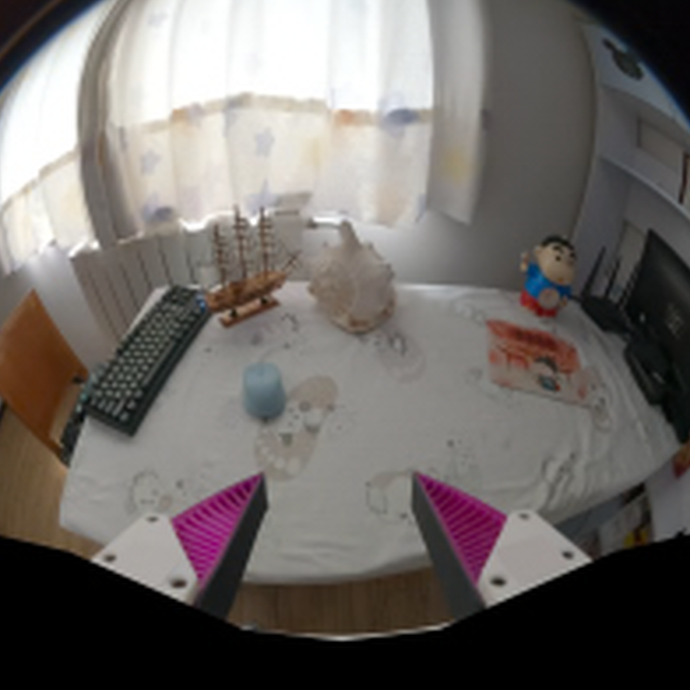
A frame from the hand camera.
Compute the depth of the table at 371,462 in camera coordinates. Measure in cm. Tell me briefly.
It's roughly 40 cm from the lens.
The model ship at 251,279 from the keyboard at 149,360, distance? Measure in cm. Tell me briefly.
Around 25 cm, point to point.
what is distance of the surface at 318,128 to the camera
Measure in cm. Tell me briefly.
64 cm or so.
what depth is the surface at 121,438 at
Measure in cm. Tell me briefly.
Roughly 37 cm.
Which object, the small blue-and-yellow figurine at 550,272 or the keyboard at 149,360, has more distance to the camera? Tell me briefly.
The small blue-and-yellow figurine is more distant.
